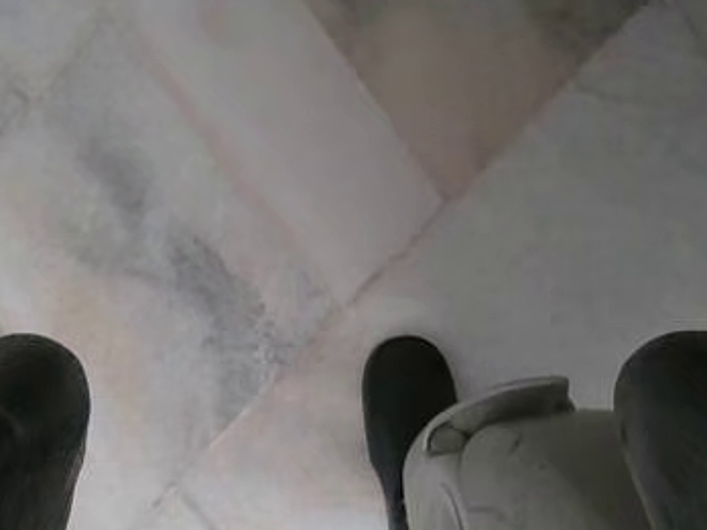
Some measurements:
<question>If you stretched a string from the floor located at (250,110) straight to the surface at (701,31), how long would it be?
a) 595 mm
b) 331 mm</question>
<answer>b) 331 mm</answer>
<question>how far away is the floor located at (250,110) from the camera in this shot
a) 302 mm
b) 617 mm</question>
<answer>b) 617 mm</answer>
<question>Is the surface at (236,88) more distant from the camera than 400 mm?
a) Yes
b) No</question>
<answer>a) Yes</answer>
<question>Give me the depth of the surface at (273,445).
a) 605 mm
b) 1005 mm
c) 1667 mm
d) 2766 mm</question>
<answer>a) 605 mm</answer>
